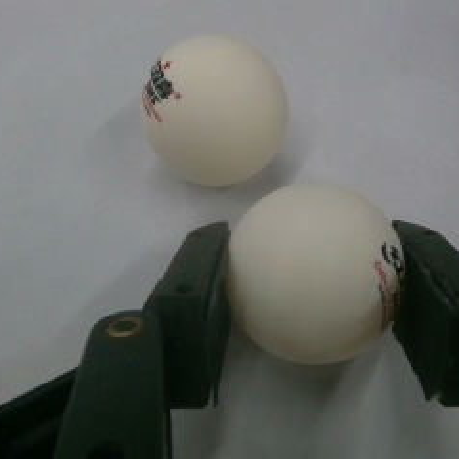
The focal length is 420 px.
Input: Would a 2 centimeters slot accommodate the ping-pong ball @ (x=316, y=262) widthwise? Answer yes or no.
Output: No.
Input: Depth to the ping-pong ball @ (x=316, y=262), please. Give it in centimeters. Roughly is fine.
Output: I'd say 7 centimeters.
